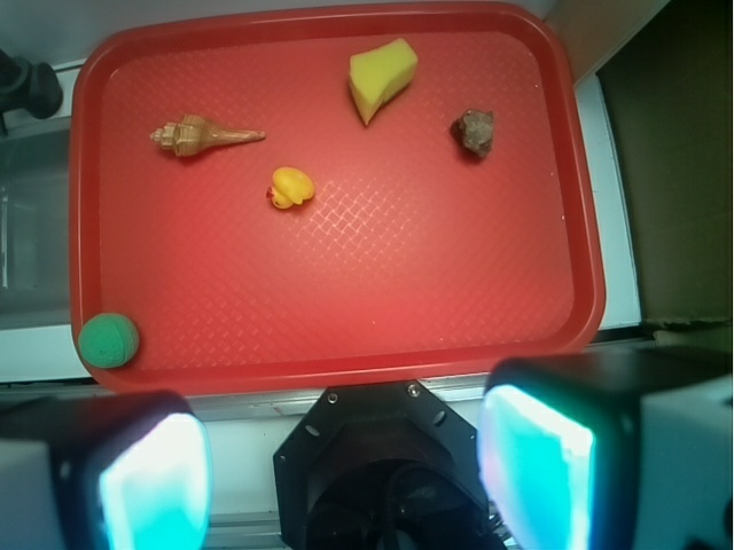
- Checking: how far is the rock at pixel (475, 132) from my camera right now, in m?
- The camera is 0.286 m from the rock at pixel (475, 132).
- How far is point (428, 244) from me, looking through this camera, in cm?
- Estimated at 30.4 cm.
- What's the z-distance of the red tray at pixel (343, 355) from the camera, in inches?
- The camera is 11.7 in from the red tray at pixel (343, 355).
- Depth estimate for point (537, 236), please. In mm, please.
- The depth is 306 mm.
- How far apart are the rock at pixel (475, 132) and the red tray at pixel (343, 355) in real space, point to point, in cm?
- 20.0 cm or so.
